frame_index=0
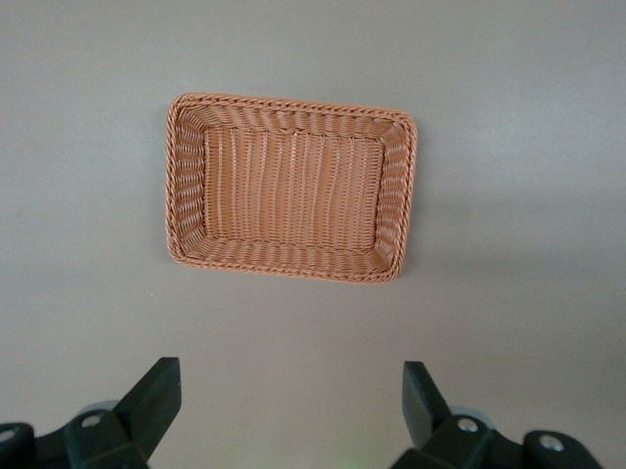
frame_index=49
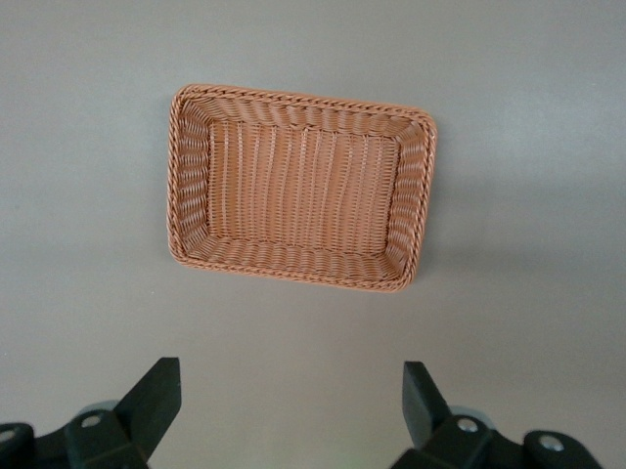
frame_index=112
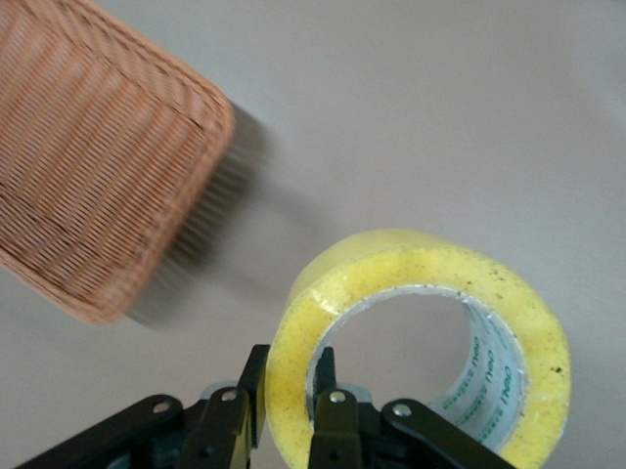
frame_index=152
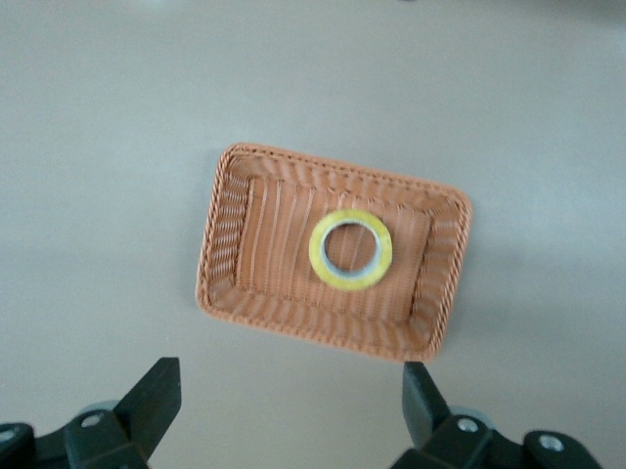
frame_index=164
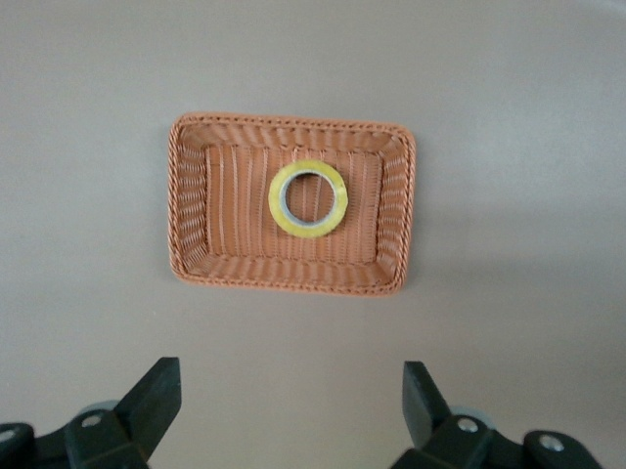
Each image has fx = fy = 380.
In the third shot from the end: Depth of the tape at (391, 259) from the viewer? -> 127mm from the camera.
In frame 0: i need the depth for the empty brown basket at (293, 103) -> Depth: 509mm.
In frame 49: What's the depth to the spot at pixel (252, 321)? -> The depth is 609mm.
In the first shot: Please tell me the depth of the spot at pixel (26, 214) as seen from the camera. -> That's 606mm.
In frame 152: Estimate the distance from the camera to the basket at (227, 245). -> That's 551mm.
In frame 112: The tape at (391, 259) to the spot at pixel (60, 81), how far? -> About 422mm.
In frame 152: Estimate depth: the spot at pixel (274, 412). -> Roughly 595mm from the viewpoint.
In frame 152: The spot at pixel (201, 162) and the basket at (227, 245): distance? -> My estimate is 133mm.
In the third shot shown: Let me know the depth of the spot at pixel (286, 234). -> 387mm or so.
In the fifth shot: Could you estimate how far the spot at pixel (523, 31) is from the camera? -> The depth is 557mm.
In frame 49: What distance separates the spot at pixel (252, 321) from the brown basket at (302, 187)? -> ~231mm
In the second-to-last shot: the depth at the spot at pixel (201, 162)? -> Estimated at 569mm.
